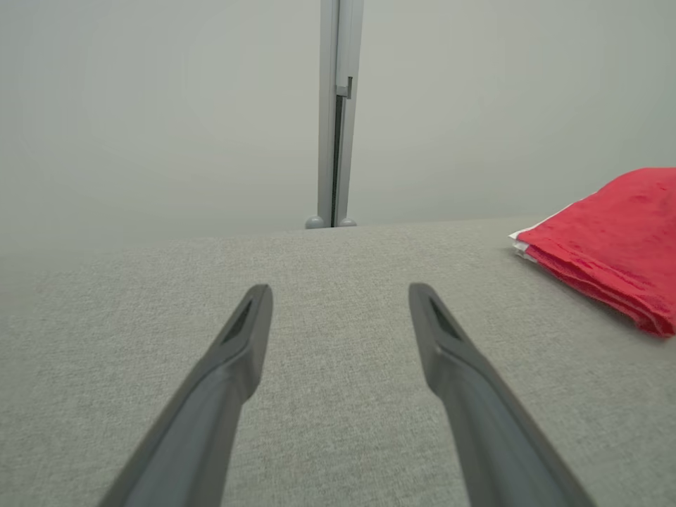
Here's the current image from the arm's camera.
Question: Of the surface at (654, 57) and the garment @ (658, 232), which has the smaller depth?
Answer: The garment @ (658, 232).

Question: Of the surface at (327, 448) and the surface at (341, 193), which has the smaller depth?
Answer: The surface at (327, 448).

Question: Of the grey post @ (336, 113) and the surface at (105, 452), which has the smaller depth?
Answer: The surface at (105, 452).

Question: Of the surface at (531, 192) and the surface at (316, 51), which has the smaller depth?
Answer: The surface at (316, 51).

